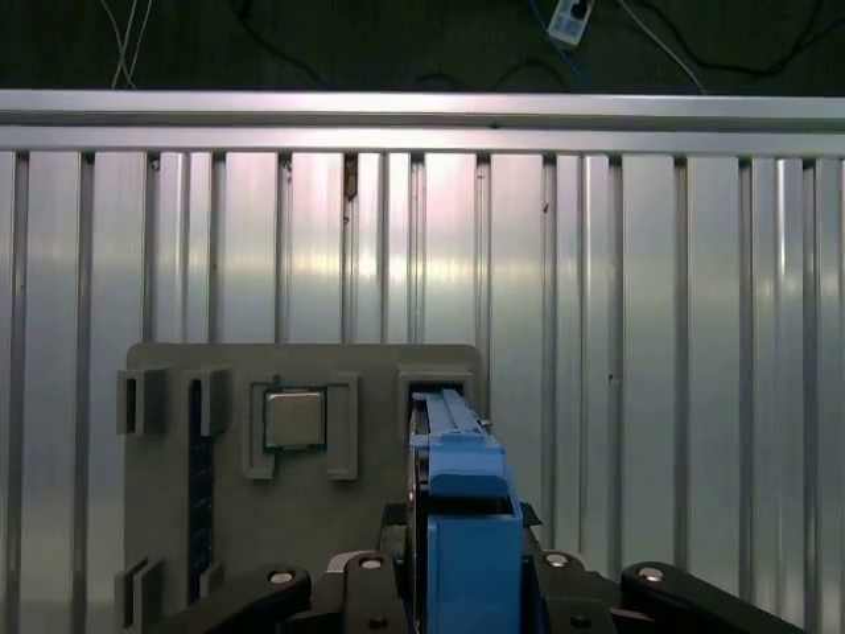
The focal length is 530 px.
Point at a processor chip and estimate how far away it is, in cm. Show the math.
Location: (293, 420)
Endpoints: (295, 388), (295, 449)
Size in the image = 449 − 388 = 61 px
True size ≈ 3.4 cm
Depth = focal length × true size ÷ size in the image = 530 × 3.4 ÷ 61 = 29.5 cm
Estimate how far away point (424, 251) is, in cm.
31.4
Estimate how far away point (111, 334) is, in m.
0.312
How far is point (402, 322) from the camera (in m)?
0.312
